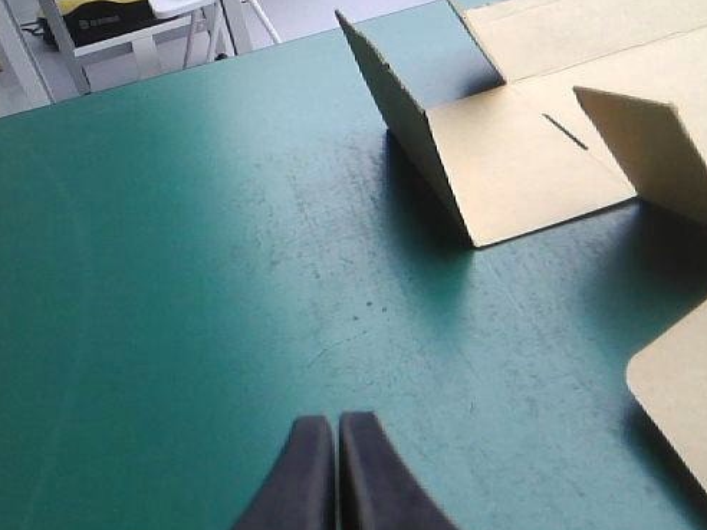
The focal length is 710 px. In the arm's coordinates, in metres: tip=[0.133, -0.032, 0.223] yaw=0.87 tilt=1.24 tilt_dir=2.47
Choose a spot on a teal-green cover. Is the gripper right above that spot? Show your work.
Teal-green cover: at (132, 345)
Going straight down, the gripper lands: below the picture
Error right in the picture ≈ -0.132 m
Error up in the picture ≈ 0.226 m
Picture right, in the arm's axes = (cos(yaw), sin(yaw)) = (cos(0.87), sin(0.87)) = (0.645, 0.764)
Picture up, in the arm's axes = (-sin(yaw), cos(yaw)) = (-0.764, 0.645)
Move = error right · picture right + error up · picture up = -0.132 · (0.645, 0.764) + 0.226 · (-0.764, 0.645) = (-0.258, 0.045) m
Goal = tip + move = (0.133, -0.032) + (-0.258, 0.045) = (-0.125, 0.013) m
Length of the move = √((-0.258)² + 0.045²) = 0.262 m
Lined up (within 0.02 m)? 0.262 ≥ 0.02, so no
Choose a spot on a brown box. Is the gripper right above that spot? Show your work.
Brown box: at (548, 173)
Going straight down, the gripper lands: below the picture
Error right in the picture ≈ 0.133 m
Error up in the picture ≈ 0.335 m
Picture right, in the arm's axes = (cos(yaw), sin(yaw)) = (cos(0.87), sin(0.87)) = (0.645, 0.764)
Picture up, in the arm's axes = (-sin(yaw), cos(yaw)) = (-0.764, 0.645)
Move = error right · picture right + error up · picture up = 0.133 · (0.645, 0.764) + 0.335 · (-0.764, 0.645) = (-0.170, 0.318) m
Goal = tip + move = (0.133, -0.032) + (-0.170, 0.318) = (-0.037, 0.286) m
Length of the move = √((-0.170)² + 0.318²) = 0.361 m
Lined up (within 0.02 m)? 0.361 ≥ 0.02, so no
